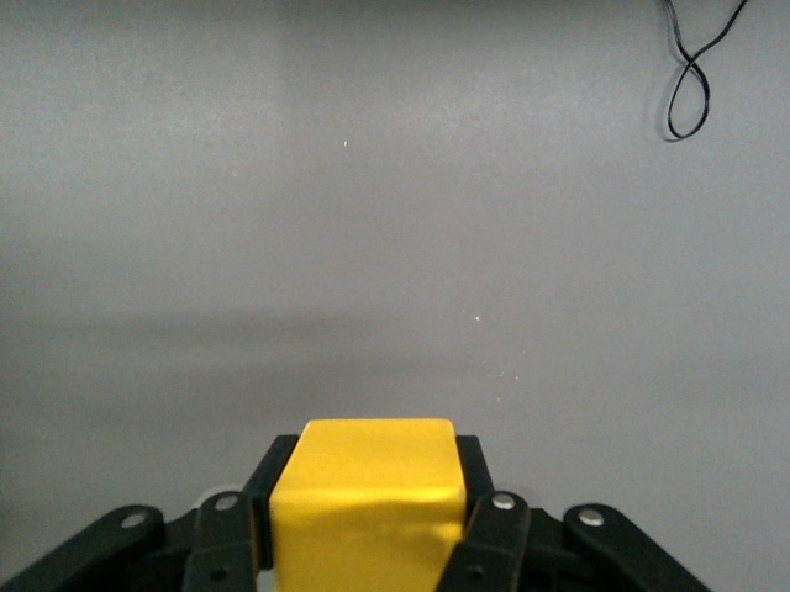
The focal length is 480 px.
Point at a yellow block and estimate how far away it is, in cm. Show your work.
Location: (368, 498)
Endpoints: (270, 505), (464, 505)
Apparent size = 464 - 270 = 194 px
Physical size ~ 4.6 cm
Depth = focal length * physical size / apparent size = 480 * 4.6 / 194 = 11.4 cm
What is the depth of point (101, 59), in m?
0.475
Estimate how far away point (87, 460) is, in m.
0.584
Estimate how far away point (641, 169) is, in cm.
49.3
